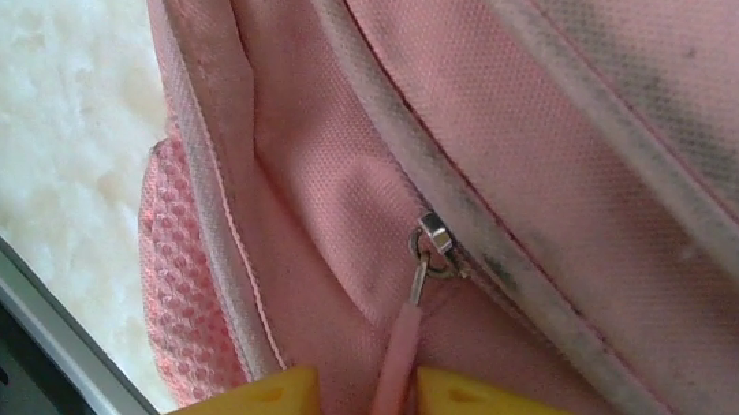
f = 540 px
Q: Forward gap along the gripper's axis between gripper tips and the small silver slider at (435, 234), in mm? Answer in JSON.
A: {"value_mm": 9}
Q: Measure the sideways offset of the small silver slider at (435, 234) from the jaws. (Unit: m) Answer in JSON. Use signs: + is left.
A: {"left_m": -0.011}
